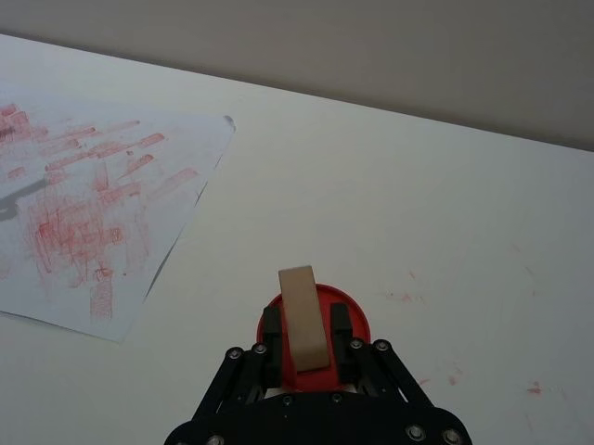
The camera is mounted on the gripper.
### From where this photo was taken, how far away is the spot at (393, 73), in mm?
Roughly 309 millimeters.

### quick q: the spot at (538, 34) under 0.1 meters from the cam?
no

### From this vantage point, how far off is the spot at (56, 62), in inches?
About 14.2 inches from the camera.

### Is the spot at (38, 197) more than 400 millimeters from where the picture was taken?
no

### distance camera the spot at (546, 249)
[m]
Somewhere near 0.238 meters.

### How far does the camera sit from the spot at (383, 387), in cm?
Roughly 12.8 centimeters.

